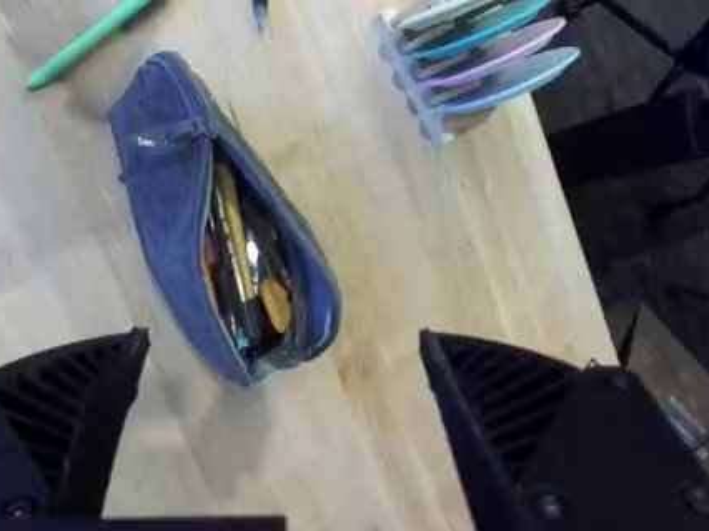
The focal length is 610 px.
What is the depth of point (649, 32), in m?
1.634
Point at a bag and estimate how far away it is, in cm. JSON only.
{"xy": [222, 225], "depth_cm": 43.2}
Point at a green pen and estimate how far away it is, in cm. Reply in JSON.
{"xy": [69, 55], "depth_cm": 41.7}
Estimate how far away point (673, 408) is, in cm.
181.8
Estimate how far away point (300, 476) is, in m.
0.493
